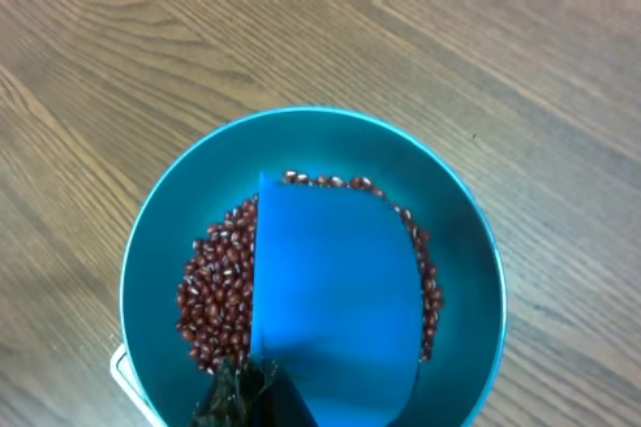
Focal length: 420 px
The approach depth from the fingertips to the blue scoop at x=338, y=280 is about 0.9 inches.
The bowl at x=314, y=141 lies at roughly 8.2 inches from the camera.
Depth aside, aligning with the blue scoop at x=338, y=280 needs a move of 0.8 inches right and 0.6 inches up.
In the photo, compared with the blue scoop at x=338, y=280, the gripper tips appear lower.
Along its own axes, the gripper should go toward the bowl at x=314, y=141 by 1.0 inches right and 1.0 inches up.
